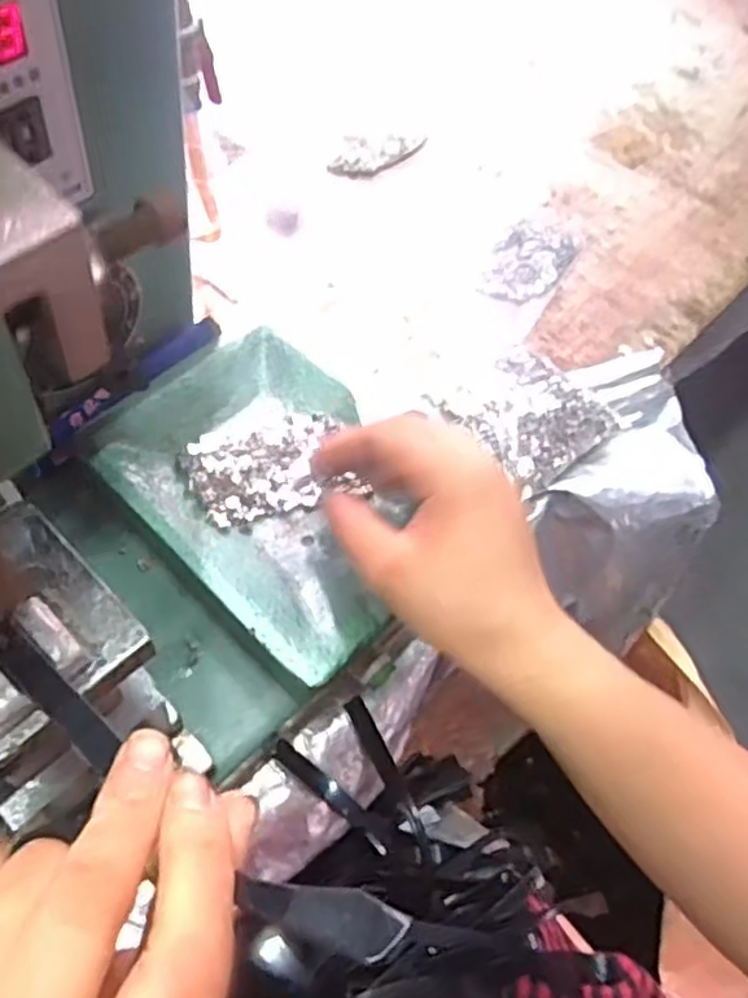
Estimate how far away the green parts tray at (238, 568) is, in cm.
43.4
